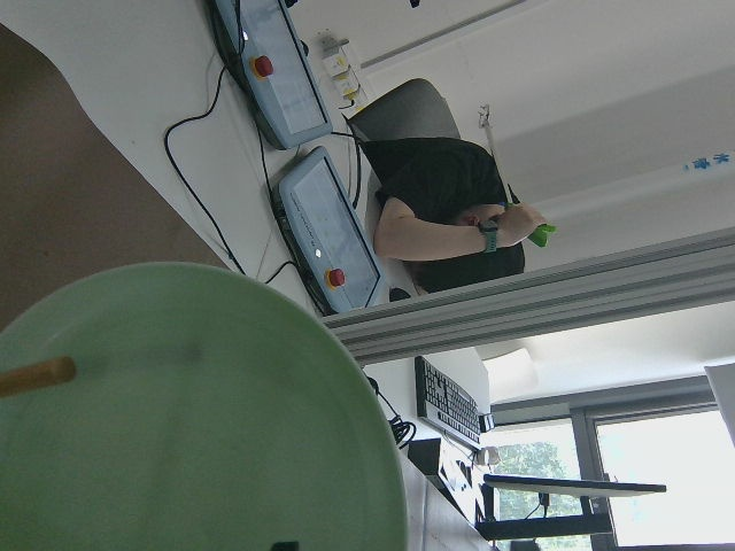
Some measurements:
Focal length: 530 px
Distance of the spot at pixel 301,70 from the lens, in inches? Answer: 37.8 inches
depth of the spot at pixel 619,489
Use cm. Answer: 93.6 centimetres
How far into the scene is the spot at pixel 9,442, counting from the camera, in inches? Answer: 7.7 inches
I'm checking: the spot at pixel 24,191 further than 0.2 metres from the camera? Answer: yes
